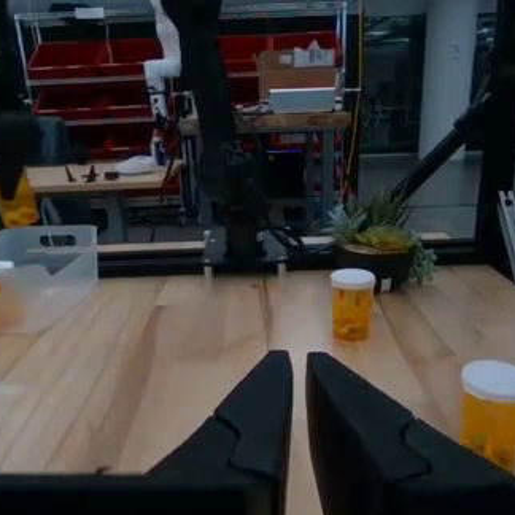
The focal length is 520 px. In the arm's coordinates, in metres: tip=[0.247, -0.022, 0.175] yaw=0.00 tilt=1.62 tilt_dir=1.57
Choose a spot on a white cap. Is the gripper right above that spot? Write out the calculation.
White cap: pixel (498, 382)
Spot straight below the gripper: below the picture
Gap right in the picture ≈ 0.143 m
Gap up in the picture ≈ 0.206 m
Picture right, in the arm's axes = (cos(yaw), sin(yaw)) = (cos(0.00), sin(0.00)) = (1.000, 0.000)
Picture up, in the arm's axes = (-sin(yaw), cos(yaw)) = (0.000, 1.000)
Move = gap right × picture right + gap up × picture up = 0.143 × (1.000, 0.000) + 0.206 × (0.000, 1.000) = (0.143, 0.206) m
New position = tip + move = (0.247, -0.022) + (0.143, 0.206) = (0.390, 0.184) m
Length of the move = √(0.143² + 0.206²) = 0.251 m
Lined up (within 0.02 m)? 0.251 ≥ 0.02, so no
